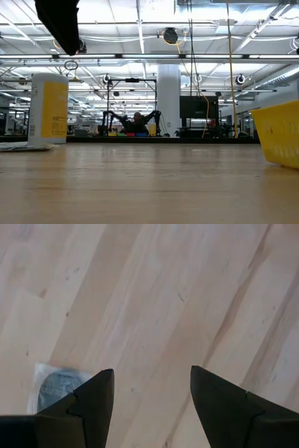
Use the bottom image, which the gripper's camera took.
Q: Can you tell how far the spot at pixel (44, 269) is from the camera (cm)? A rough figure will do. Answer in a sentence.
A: In this image, the depth of the spot at pixel (44, 269) is roughly 28 cm.
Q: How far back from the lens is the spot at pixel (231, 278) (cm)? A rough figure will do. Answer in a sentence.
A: From the lens, the spot at pixel (231, 278) is about 24 cm away.
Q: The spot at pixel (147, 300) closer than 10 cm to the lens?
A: No
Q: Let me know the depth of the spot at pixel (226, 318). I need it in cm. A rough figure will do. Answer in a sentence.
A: From the viewpoint of this photo, the spot at pixel (226, 318) is 24 cm away.
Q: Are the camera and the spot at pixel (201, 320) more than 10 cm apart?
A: Yes
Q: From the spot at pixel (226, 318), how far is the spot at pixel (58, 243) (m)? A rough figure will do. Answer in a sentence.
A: The distance separating the spot at pixel (226, 318) and the spot at pixel (58, 243) is roughly 0.25 m.
